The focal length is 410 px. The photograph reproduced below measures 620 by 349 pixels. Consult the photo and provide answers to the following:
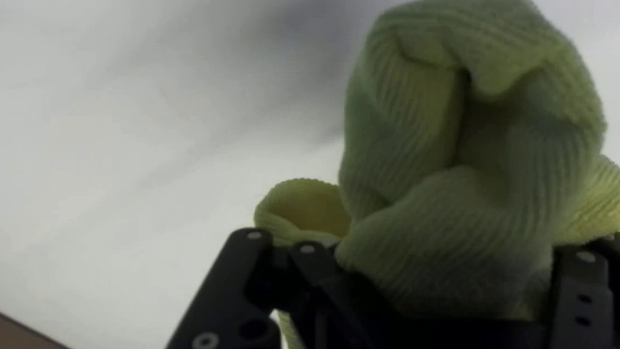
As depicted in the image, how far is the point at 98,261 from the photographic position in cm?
30.1

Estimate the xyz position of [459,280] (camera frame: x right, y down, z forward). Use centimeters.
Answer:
(3.2, 2.3, 8.7)

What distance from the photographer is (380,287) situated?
98mm

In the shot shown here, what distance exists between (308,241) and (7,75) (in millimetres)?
219

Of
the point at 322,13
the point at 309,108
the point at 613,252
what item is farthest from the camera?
the point at 309,108

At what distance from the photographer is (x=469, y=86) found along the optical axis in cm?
8.9

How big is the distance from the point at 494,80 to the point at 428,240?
0.035 m

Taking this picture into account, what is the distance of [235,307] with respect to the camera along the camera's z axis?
0.097m

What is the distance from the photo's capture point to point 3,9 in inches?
8.90

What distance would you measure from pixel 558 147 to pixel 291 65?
0.201 m

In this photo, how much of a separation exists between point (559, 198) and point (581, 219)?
0.130ft

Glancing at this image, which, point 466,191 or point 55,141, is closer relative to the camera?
point 466,191

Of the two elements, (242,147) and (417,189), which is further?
(242,147)

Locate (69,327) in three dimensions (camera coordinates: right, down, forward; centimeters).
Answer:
(-18.4, 11.7, 32.3)

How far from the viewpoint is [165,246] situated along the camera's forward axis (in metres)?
0.304

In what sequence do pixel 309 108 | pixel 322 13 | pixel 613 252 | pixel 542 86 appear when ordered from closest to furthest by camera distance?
pixel 542 86, pixel 613 252, pixel 322 13, pixel 309 108

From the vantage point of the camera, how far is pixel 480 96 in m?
0.087

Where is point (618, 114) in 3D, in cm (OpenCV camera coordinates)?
(24.7, -4.8, 31.6)

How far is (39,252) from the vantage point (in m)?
0.292

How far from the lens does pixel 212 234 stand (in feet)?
1.001

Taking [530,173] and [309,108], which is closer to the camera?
[530,173]

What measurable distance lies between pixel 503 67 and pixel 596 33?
278 millimetres
